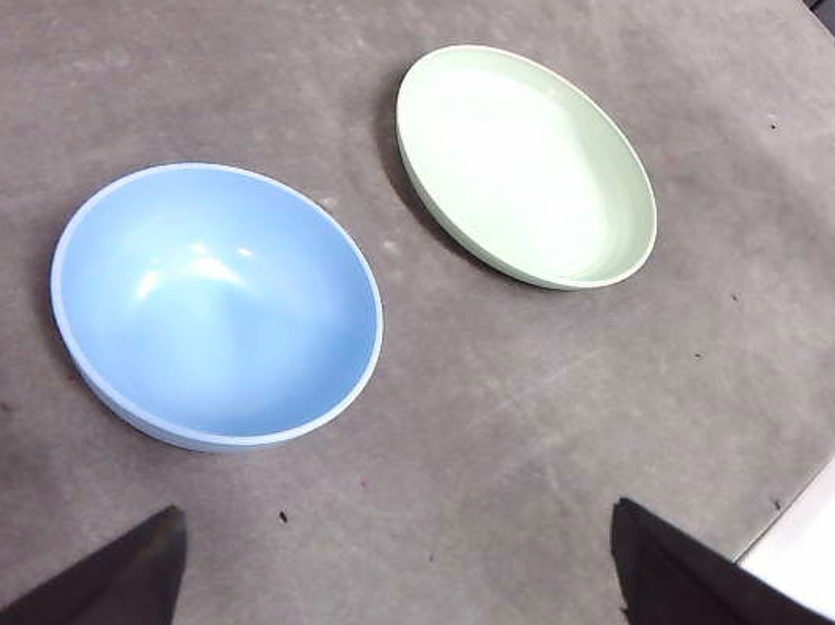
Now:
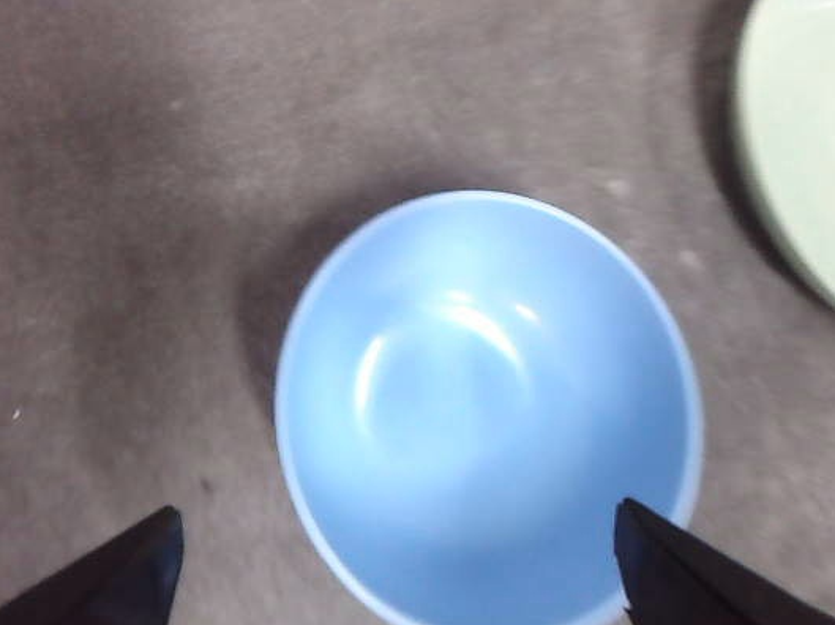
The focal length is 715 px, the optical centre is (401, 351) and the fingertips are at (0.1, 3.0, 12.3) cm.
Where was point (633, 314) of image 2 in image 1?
[330, 248]
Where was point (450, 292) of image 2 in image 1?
[191, 246]
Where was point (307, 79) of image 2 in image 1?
[76, 134]
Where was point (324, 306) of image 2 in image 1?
[86, 238]
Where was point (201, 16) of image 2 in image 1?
out of view
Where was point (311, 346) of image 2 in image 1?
[78, 274]
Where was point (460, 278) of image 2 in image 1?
[194, 230]
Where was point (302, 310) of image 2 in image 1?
[62, 241]
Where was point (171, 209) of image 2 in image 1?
out of view
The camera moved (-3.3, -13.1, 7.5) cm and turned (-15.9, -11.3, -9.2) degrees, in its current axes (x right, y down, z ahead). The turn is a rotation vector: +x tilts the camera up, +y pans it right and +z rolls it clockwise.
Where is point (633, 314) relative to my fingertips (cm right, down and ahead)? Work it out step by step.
Same point in image 1: (330, 248)
Lens distortion: small
Without the rotation = (330, 248) rotated by (15.9, 11.3, 9.2) degrees = (508, 32)
Parallax in y = 32 - 314 = -282 px
Pixels from centre = 32 - 351 = -319 px
Depth = (focal length · move down - pixels from centre · move ahead) / parallax = (715 · (-13.1) - (-319) · 7.5) / (-282) = (-9366.5 - (-2392.5)) / (-282) = -6974 / (-282) = 24.7 cm
Right of the camera = (x - centre x) · depth / focal length = (633 - 401) · 24.7 / 715 = 8.0 cm
Down from the camera = (y - centre y) · depth / focal length = (314 - 351) · 24.7 / 715 = -1.3 cm
From the fingertips = (right, down, depth) - fingertips = (8.0, -1.3, 24.7) - (0.1, 3.0, 12.3) = (7.9, -4.3, 12.4) cm
Between the fingers? no
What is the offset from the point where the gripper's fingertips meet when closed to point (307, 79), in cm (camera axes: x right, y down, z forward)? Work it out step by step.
Same point in image 1: (76, 134)
Lens distortion: small
Without the rotation = (76, 134) rotated by (15.9, 11.3, 9.2) degrees = (258, -129)
Parallax in y = -129 - 79 = -208 px
Pixels from centre = -129 - 351 = -480 px
Depth = (focal length · move down - pixels from centre · move ahead) / parallax = (715 · (-13.1) - (-480) · 7.5) / (-208) = (-9366.5 - (-3600)) / (-208) = -5766.5 / (-208) = 27.7 cm
Right of the camera = (x - centre x) · depth / focal length = (307 - 401) · 27.7 / 715 = -3.6 cm
Down from the camera = (y - centre y) · depth / focal length = (79 - 351) · 27.7 / 715 = -10.5 cm
From the fingertips = (right, down, depth) - fingertips = (-3.6, -10.5, 27.7) - (0.1, 3.0, 12.3) = (-3.7, -13.5, 15.4) cm
Between the fingers? no
